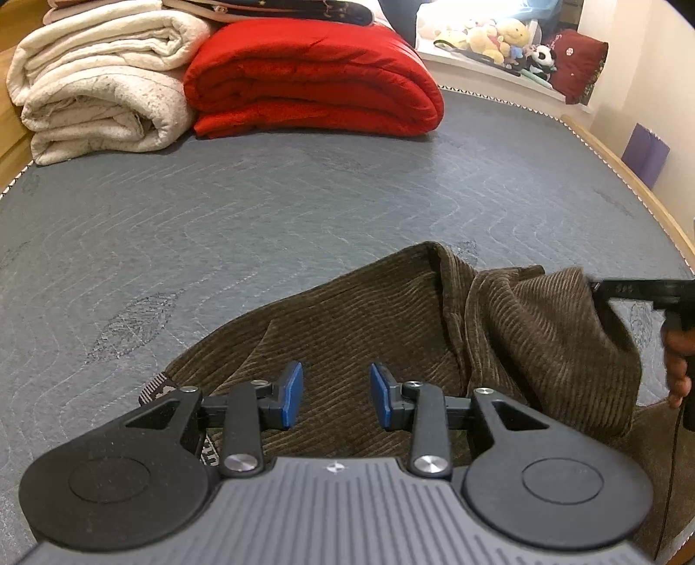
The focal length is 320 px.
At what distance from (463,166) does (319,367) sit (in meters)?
0.56

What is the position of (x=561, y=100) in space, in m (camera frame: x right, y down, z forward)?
(0.989, -0.868, 1.005)

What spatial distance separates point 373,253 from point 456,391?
0.727ft

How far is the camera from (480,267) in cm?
44.6

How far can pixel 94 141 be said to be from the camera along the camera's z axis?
0.57 meters

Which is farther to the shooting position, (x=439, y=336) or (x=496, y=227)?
(x=496, y=227)

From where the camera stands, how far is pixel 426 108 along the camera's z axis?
0.61 m

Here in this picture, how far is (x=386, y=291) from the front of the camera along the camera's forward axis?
0.38 meters

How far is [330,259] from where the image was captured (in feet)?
1.41

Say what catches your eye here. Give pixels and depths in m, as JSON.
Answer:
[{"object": "rolled cream blanket", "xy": [100, 87], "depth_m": 0.438}, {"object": "folded red blanket", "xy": [313, 82], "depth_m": 0.558}, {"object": "grey quilted mattress", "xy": [260, 208], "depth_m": 0.487}]

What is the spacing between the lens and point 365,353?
32.8cm

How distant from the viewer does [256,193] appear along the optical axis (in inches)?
20.18

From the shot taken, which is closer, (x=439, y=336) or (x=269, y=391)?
(x=269, y=391)

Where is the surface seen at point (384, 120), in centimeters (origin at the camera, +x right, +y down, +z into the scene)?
(9.5, -38.7, 64.8)

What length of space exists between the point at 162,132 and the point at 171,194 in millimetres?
195

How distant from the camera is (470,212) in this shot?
529 mm

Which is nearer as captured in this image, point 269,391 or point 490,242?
point 269,391

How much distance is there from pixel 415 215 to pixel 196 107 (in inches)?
20.89
